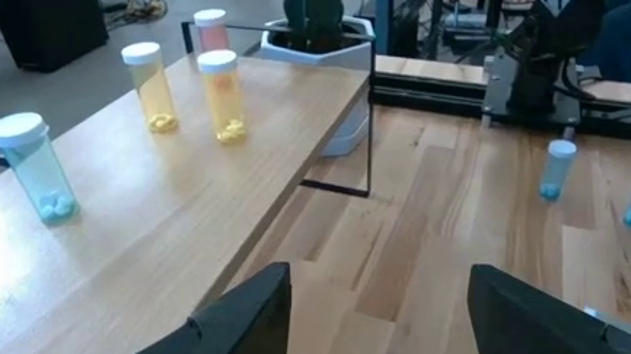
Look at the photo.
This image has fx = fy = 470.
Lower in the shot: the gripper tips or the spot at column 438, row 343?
The spot at column 438, row 343
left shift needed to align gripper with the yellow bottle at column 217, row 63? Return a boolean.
True
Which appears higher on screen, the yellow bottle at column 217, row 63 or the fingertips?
The yellow bottle at column 217, row 63
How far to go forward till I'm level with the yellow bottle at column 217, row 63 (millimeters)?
227
